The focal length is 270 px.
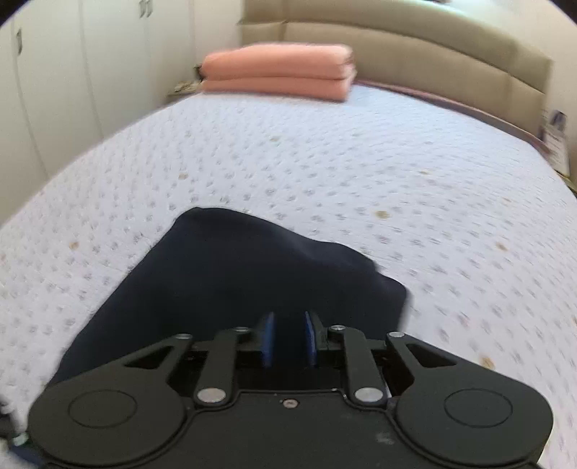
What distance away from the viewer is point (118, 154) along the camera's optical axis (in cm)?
53.9

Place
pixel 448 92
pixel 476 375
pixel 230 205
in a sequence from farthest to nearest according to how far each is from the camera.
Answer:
pixel 448 92 > pixel 230 205 > pixel 476 375

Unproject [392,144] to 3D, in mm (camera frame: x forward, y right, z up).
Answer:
(603, 251, 274)

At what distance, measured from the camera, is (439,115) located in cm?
94.2

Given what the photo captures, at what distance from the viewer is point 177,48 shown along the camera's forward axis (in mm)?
1401

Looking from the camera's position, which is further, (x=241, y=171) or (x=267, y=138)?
(x=267, y=138)

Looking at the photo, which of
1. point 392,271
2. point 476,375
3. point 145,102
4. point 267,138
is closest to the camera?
point 476,375

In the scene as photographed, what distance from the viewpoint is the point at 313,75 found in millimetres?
828

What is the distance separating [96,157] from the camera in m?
0.542

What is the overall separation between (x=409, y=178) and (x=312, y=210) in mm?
240

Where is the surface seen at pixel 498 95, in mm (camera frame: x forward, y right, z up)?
(971, 1153, 887)

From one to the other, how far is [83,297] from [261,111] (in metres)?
0.699

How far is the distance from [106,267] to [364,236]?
35.4cm

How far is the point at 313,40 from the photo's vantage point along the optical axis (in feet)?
3.734

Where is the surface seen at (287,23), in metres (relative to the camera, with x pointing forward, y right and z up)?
(1.130, -0.033, 1.332)

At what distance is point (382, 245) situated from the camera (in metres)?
0.349

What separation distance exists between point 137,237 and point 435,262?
41.8cm

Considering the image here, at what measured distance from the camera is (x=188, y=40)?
4.771 feet

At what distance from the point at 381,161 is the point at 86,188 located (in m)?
0.634

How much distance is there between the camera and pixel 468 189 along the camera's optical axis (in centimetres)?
48.8

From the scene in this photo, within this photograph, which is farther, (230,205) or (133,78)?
(133,78)

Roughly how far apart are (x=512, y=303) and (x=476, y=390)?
1.183 ft
